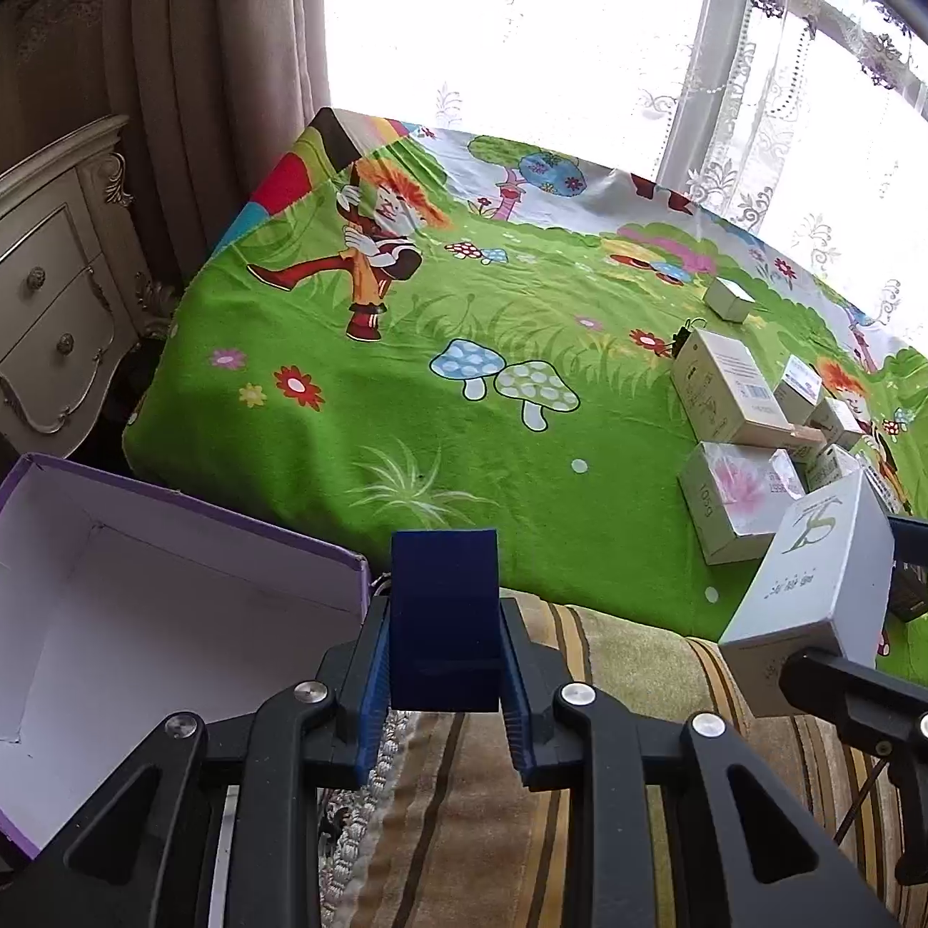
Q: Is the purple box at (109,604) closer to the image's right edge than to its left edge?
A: no
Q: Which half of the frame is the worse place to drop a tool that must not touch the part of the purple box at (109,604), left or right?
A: left
